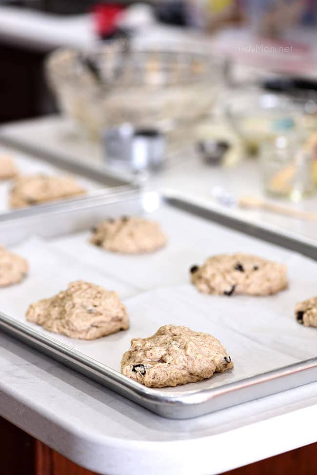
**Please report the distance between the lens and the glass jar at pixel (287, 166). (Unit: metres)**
1.557m.

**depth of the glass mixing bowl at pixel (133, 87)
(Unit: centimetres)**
173.2cm.

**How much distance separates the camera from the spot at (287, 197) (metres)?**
1.562m.

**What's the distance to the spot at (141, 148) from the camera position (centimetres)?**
166.0cm.

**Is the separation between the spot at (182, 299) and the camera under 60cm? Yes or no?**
No.

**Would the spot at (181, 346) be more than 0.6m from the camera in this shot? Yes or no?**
Yes.

